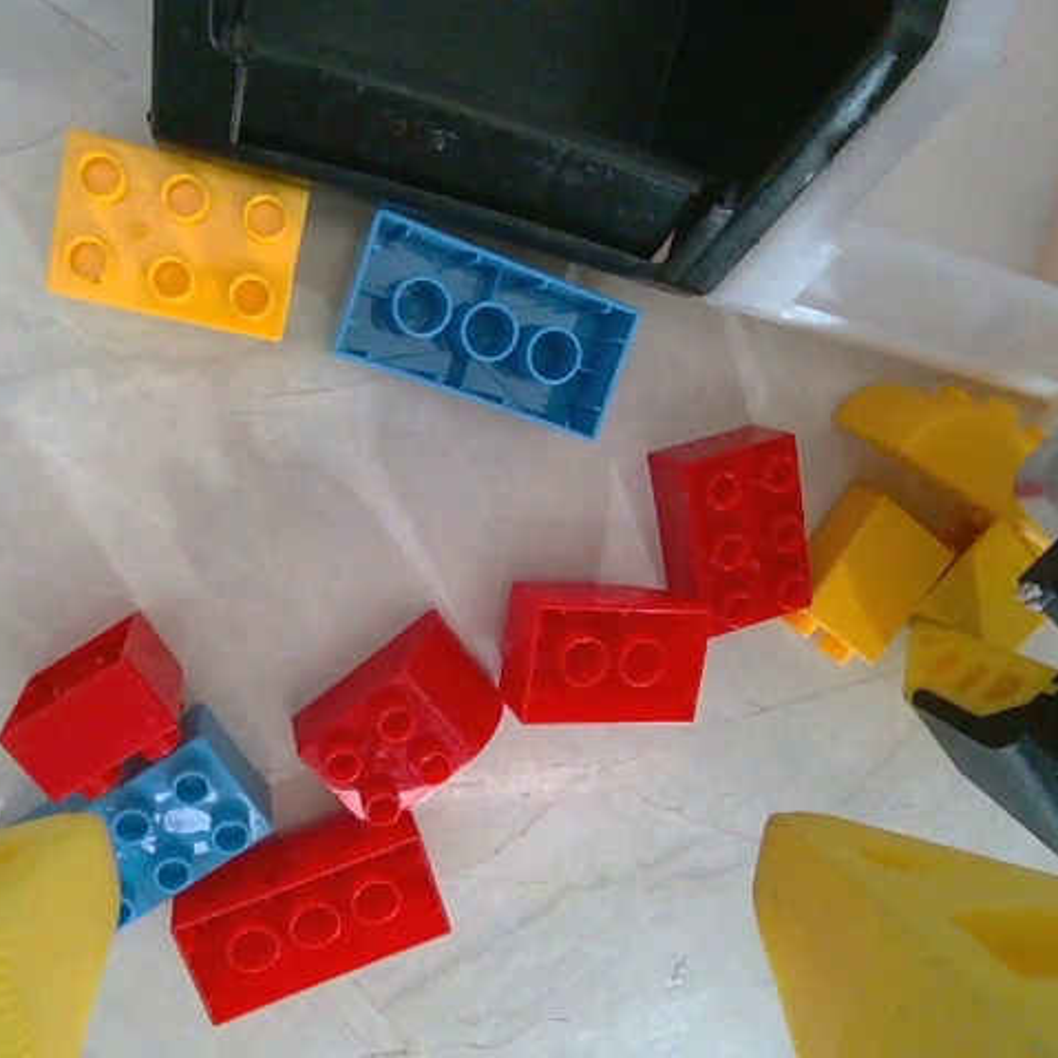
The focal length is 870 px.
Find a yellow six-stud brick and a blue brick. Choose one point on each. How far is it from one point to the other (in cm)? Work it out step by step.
Yellow six-stud brick: pixel (180, 233), depth ≈ 17.4 cm
Blue brick: pixel (487, 323), depth ≈ 19.5 cm
Offset across the image ≈ 6.4 cm
Depth offset = 19.5 − 17.4 = 2.1 cm
Straight-line distance = √(offset across the image² + depth offset²) = √(6.4² + 2.1²) = 6.7 cm
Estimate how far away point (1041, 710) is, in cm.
19.7
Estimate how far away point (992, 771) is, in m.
0.212
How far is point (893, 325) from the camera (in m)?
0.195
